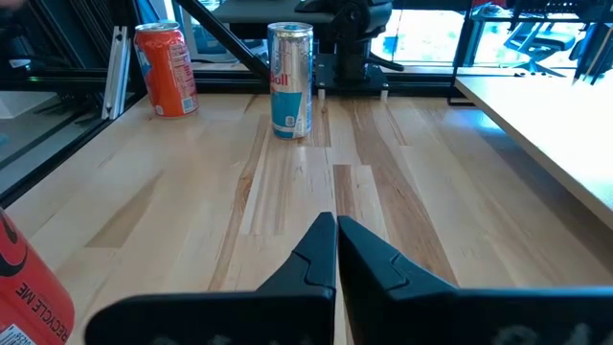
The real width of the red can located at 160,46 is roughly 2.5 inches.
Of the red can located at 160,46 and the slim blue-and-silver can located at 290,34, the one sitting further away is the red can.
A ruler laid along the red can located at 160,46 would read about 4.9 inches.
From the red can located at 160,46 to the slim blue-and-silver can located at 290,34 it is 7.1 inches.
